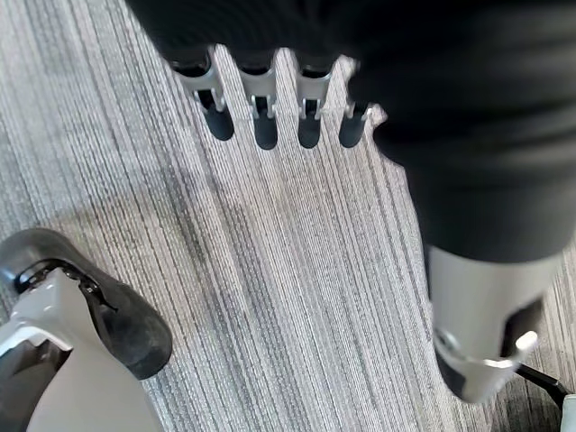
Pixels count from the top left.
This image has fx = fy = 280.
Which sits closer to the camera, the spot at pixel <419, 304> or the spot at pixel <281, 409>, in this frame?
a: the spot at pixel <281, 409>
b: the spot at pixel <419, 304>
a: the spot at pixel <281, 409>
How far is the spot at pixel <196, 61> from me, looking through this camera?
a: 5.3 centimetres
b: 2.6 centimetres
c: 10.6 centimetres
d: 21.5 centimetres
c: 10.6 centimetres
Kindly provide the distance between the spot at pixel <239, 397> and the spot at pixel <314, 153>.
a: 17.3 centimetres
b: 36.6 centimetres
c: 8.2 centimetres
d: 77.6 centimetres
b: 36.6 centimetres
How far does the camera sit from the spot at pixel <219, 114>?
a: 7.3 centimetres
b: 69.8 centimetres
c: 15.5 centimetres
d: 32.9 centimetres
c: 15.5 centimetres
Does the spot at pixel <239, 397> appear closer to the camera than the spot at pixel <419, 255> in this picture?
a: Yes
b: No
a: Yes
